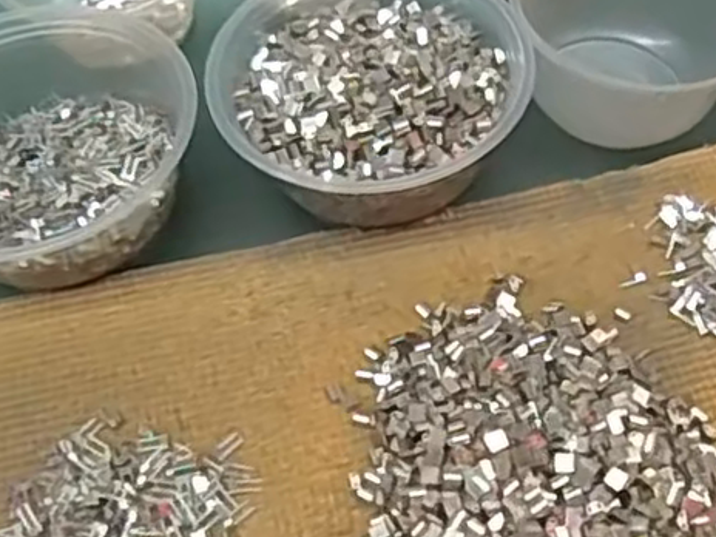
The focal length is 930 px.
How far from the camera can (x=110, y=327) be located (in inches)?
15.43

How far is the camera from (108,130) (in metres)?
0.432

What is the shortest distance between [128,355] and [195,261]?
49 millimetres

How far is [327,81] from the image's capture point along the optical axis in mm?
389

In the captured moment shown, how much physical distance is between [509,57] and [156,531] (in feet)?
0.779

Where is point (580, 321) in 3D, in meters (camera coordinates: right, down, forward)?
(0.090, 0.021, 0.370)

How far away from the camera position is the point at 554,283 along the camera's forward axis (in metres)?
0.384

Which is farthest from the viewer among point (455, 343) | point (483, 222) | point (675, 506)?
point (483, 222)

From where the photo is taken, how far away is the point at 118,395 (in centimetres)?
37.5

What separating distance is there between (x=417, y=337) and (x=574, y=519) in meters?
0.096

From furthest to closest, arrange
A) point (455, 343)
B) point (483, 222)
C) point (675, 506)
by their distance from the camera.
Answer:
1. point (483, 222)
2. point (455, 343)
3. point (675, 506)

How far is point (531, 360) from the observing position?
35.2 cm

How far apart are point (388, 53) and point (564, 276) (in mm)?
122

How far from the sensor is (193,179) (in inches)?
17.01

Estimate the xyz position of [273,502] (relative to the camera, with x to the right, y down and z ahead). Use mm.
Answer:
(-30, 84, 344)

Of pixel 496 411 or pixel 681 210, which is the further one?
pixel 681 210

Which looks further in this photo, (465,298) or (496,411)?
(465,298)

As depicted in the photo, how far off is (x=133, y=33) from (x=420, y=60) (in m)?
0.129

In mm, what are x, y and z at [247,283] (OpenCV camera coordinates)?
(-46, 6, 400)

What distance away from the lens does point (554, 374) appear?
34.7 cm

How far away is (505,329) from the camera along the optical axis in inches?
14.45

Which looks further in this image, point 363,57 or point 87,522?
point 363,57

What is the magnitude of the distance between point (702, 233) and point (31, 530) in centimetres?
28.6
